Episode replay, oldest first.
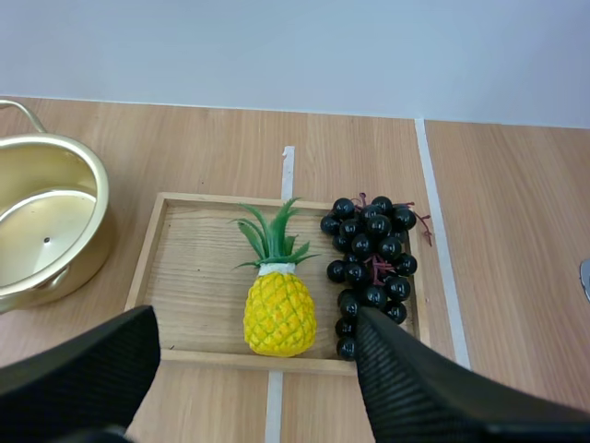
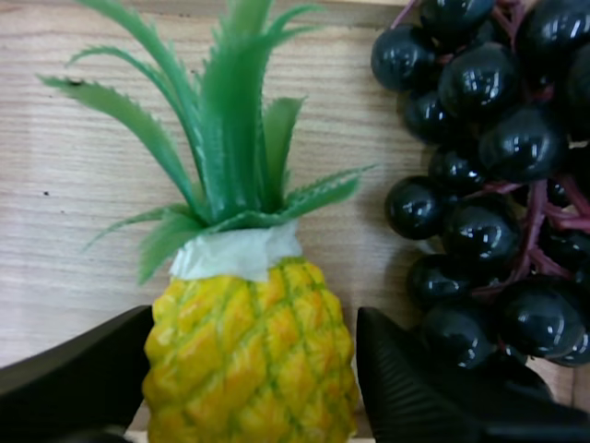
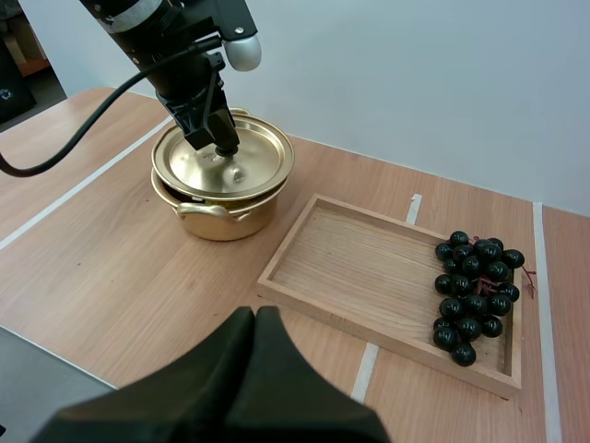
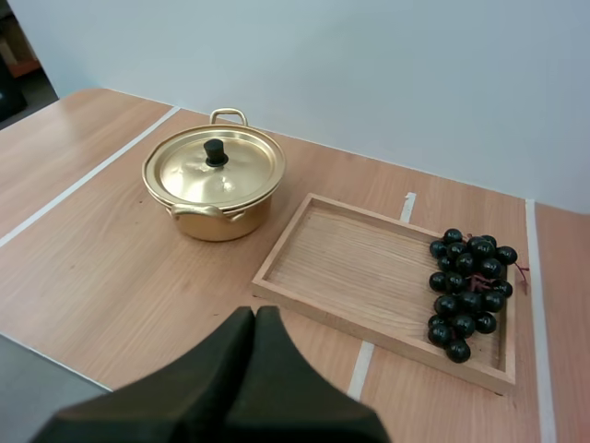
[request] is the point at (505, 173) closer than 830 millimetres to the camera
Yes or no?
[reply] yes
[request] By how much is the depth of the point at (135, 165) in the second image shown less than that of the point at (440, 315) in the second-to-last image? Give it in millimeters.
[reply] 243 millimetres
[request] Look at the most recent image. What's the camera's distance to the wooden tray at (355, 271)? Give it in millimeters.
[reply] around 409 millimetres
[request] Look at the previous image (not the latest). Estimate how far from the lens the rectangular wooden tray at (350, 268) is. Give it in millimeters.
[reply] around 413 millimetres
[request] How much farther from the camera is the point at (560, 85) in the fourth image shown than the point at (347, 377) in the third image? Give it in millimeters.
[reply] 80 millimetres
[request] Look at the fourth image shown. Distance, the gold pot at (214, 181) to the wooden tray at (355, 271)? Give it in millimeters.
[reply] around 191 millimetres
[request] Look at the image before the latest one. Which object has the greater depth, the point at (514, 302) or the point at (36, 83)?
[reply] the point at (36, 83)
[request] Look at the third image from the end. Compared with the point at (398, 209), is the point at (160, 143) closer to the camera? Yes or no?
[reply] yes
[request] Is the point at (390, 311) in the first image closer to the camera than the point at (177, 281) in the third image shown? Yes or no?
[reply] yes
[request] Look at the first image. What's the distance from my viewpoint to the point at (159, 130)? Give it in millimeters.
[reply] around 433 millimetres
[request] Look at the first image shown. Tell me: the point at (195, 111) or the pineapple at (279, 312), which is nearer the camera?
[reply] the pineapple at (279, 312)
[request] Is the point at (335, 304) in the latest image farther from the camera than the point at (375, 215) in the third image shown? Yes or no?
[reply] no
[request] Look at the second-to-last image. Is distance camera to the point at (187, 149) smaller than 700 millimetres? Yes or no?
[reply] yes
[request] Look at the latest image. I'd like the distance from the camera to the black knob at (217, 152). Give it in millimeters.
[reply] around 414 millimetres
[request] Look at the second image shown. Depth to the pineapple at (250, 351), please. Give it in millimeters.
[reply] around 76 millimetres
